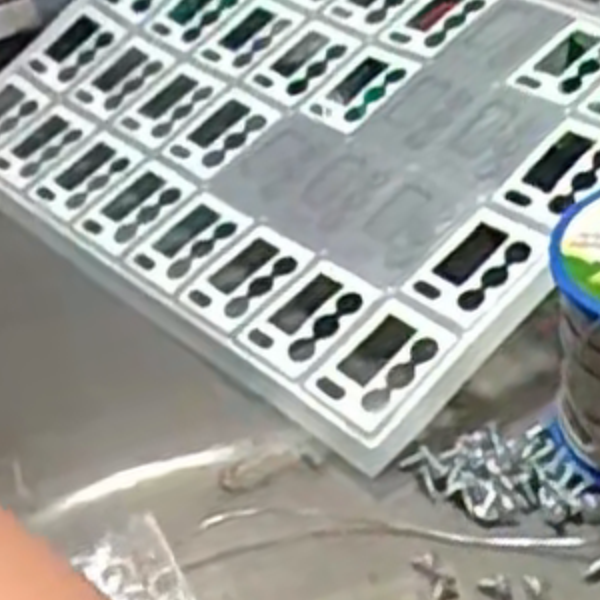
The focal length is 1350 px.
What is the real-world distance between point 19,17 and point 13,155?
0.09m

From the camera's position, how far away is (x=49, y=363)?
0.41 m

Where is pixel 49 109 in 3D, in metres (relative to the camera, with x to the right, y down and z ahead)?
(-0.097, -0.074, 0.526)

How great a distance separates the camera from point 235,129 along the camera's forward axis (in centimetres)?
48.1

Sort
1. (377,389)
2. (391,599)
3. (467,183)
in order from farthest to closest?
(467,183) > (377,389) > (391,599)

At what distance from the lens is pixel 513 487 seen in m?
0.36

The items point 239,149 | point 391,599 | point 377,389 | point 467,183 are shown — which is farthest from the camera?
point 239,149

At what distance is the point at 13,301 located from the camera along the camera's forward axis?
44.7 centimetres

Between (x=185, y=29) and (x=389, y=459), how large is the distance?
0.23 metres

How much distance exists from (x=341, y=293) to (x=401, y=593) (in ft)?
0.33

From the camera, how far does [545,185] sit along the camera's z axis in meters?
0.41

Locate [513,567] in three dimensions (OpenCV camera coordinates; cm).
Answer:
(5.5, 6.8, 34.1)

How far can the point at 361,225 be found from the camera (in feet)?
1.39

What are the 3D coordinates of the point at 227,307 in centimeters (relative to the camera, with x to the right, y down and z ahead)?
(-2.3, 0.2, 42.5)

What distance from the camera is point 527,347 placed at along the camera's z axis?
15.83 inches

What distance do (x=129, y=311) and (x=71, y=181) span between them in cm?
8.3

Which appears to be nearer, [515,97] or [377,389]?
[377,389]

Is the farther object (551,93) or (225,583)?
(551,93)

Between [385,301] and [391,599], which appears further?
[385,301]

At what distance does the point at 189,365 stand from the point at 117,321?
37 mm

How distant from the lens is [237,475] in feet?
1.22

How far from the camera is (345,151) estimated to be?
1.473ft

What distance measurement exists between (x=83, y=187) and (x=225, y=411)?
13.4cm
